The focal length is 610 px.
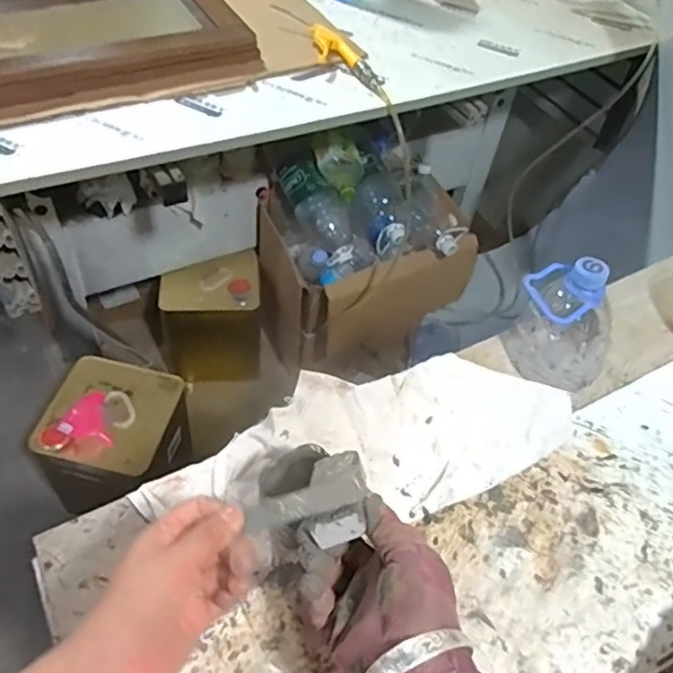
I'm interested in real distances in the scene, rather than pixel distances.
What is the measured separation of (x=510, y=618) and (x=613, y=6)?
53.97 inches

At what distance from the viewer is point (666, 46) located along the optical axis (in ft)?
4.04

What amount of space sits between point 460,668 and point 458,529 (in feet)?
0.75

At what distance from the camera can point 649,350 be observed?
2.260 feet

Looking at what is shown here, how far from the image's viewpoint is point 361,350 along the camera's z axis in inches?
60.11

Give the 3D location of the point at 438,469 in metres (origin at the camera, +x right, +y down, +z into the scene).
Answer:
(0.092, 0.121, 0.552)

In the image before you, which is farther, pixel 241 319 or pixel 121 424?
pixel 241 319

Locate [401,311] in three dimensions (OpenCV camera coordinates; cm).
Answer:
(15.9, -6.0, 149.0)

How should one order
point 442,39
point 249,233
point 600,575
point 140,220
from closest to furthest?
point 600,575 → point 442,39 → point 140,220 → point 249,233

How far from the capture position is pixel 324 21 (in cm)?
113.6

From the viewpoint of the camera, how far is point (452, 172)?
1785 millimetres

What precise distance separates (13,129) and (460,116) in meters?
0.79

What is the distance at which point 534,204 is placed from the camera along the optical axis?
179.8 cm

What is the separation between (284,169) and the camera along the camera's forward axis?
4.300 ft

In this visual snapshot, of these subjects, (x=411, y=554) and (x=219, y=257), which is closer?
(x=411, y=554)

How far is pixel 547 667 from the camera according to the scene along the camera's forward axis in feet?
1.51

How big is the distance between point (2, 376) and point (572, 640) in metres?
1.66

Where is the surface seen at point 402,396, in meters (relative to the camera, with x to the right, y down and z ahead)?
(0.065, 0.059, 0.599)

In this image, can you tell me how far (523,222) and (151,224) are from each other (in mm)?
1090

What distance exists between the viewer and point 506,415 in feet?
1.91

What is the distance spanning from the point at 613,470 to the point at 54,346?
62.66 inches

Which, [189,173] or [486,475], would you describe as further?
[189,173]

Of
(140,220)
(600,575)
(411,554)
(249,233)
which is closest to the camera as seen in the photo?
(411,554)
